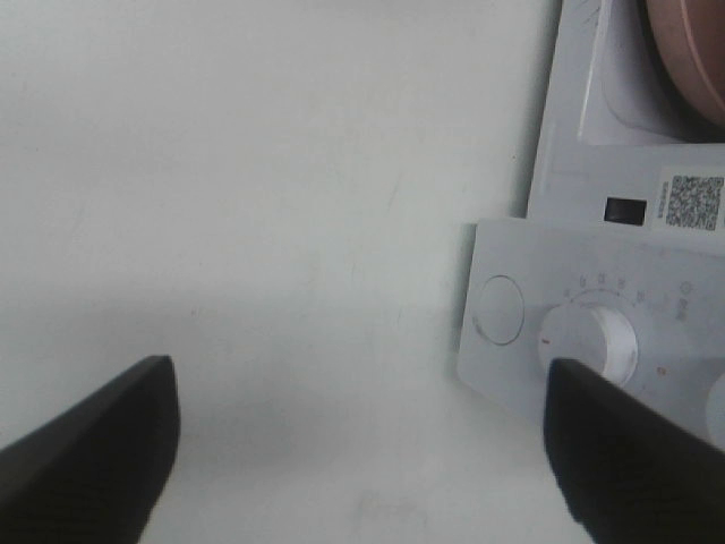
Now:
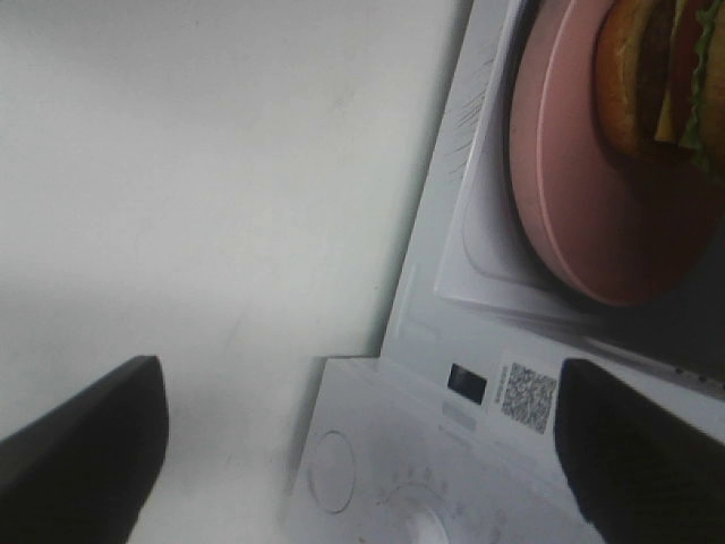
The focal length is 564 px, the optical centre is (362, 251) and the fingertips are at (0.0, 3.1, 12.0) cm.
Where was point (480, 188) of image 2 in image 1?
[615, 33]
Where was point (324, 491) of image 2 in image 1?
[493, 329]
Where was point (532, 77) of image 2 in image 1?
out of view
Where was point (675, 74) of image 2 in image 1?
out of view
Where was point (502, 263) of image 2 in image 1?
[640, 111]
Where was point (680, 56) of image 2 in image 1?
out of view
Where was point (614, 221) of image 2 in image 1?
out of view
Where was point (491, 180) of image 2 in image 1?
[624, 23]
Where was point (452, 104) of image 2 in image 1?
out of view
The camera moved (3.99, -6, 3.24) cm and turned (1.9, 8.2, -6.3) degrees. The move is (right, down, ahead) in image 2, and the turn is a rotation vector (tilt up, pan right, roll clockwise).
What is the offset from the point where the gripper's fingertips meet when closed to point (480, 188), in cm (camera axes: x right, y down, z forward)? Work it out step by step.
Match in image 1: (615, 33)
Lens distortion: small
Corrected for the turn = (615, 33) rotated by (-1.9, -8.2, 6.3) degrees = (541, 88)
Shift in y = 88 − 188 = -100 px
Pixels from centre = 88 − 251 = -163 px
Depth = (focal length × move down − pixels from centre × move ahead) ÷ shift = (564 × (-6) − (-163) × 3.24) ÷ (-100) = (-3384 − (-528.12)) ÷ (-100) = -2855.88 ÷ (-100) = 28.6 cm
Right of the camera = (x − centre x) × depth ÷ focal length = (480 − 362) × 28.6 ÷ 564 = 6.0 cm
Down from the camera = (y − centre y) × depth ÷ focal length = (188 − 251) × 28.6 ÷ 564 = -3.2 cm
Offset = (right, down, depth) − fingertips = (6.0, -3.2, 28.6) − (0.0, 3.1, 12.0) = (6.0, -6.3, 16.6) cm
Between the fingers? no
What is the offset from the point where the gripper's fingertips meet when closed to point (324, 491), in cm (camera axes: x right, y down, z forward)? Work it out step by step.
Match in image 1: (493, 329)
Lens distortion: small
Corrected for the turn = (493, 329) rotated by (-1.9, -8.2, 6.3) degrees = (401, 356)
Shift in y = 356 − 491 = -135 px
Pixels from centre = 356 − 251 = 105 px
Depth = (focal length × move down − pixels from centre × move ahead) ÷ shift = (564 × (-6) − 105 × 3.24) ÷ (-135) = (-3384 − 340.2) ÷ (-135) = -3724.2 ÷ (-135) = 27.6 cm
Right of the camera ≈ -1.9 cm
Down from the camera ≈ 11.6 cm
Offset = (right, down, depth) − fingertips = (-1.9, 11.6, 27.6) − (0.0, 3.1, 12.0) = (-1.9, 8.5, 15.6) cm
Between the fingers? no
